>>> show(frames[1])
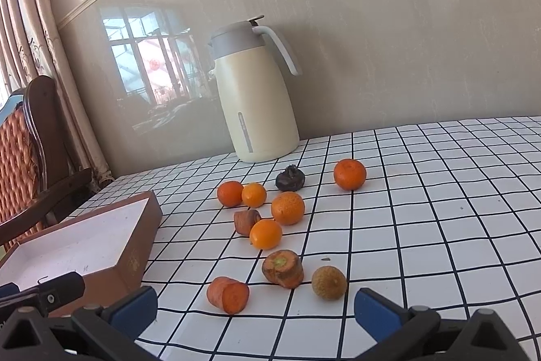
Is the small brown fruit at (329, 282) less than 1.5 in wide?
Yes
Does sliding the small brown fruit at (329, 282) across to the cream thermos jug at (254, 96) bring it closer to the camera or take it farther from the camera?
farther
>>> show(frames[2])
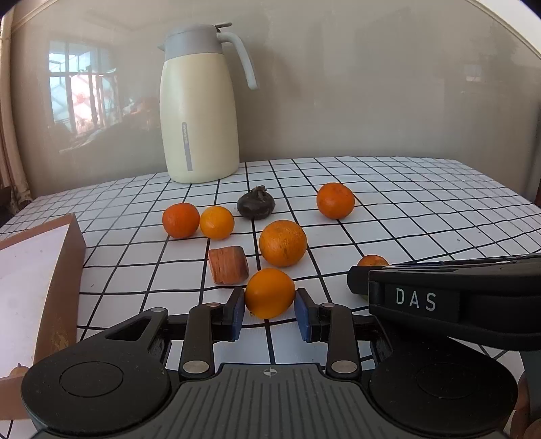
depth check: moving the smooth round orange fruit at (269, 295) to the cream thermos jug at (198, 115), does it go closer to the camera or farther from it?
farther
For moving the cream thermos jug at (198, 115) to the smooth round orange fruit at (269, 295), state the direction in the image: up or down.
down
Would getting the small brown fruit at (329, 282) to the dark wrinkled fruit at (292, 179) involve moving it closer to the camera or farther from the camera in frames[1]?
farther
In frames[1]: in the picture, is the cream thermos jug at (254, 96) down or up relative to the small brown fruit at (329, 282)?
up
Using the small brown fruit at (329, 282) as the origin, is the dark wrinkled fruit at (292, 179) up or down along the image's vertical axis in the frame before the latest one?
up
